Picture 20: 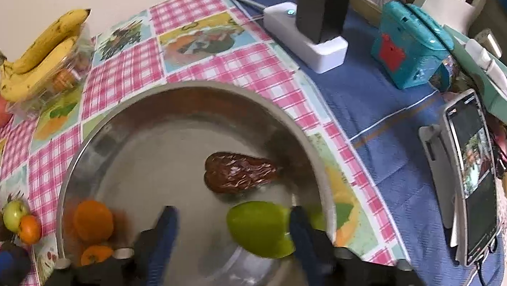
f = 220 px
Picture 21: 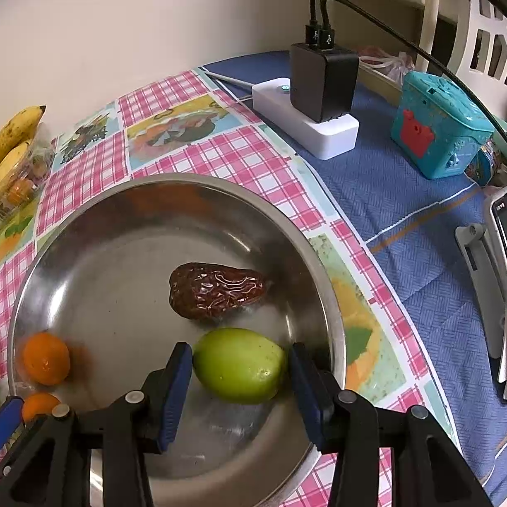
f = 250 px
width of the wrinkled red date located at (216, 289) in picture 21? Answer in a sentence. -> The width of the wrinkled red date located at (216, 289) in picture 21 is 3.0 centimeters.
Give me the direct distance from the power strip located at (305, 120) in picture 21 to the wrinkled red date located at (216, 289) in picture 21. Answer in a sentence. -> The distance from the power strip located at (305, 120) in picture 21 to the wrinkled red date located at (216, 289) in picture 21 is 16.2 centimeters.
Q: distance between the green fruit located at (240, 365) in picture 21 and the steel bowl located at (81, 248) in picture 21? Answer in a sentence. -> The 3D distance between the green fruit located at (240, 365) in picture 21 and the steel bowl located at (81, 248) in picture 21 comes to 15.7 centimeters.
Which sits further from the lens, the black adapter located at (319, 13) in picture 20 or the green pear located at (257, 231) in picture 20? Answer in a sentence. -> Checking the green pear located at (257, 231) in picture 20 against the black adapter located at (319, 13) in picture 20, the farther from the camera turns out to be the black adapter.
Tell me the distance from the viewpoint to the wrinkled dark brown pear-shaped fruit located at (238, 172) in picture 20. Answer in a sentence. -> Relative to the camera, the wrinkled dark brown pear-shaped fruit located at (238, 172) in picture 20 sits at a depth of 15.9 centimeters.
